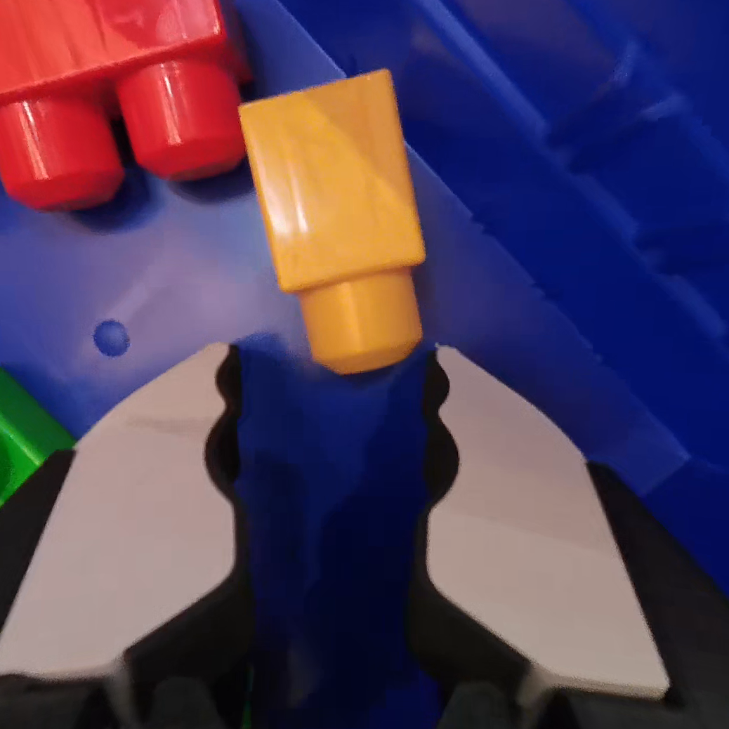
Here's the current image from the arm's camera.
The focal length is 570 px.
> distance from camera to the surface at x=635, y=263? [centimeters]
I'd say 10.7 cm.
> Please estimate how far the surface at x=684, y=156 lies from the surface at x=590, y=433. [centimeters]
That's roughly 9.0 cm.
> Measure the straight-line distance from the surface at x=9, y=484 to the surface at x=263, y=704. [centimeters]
Estimated: 9.6 cm.
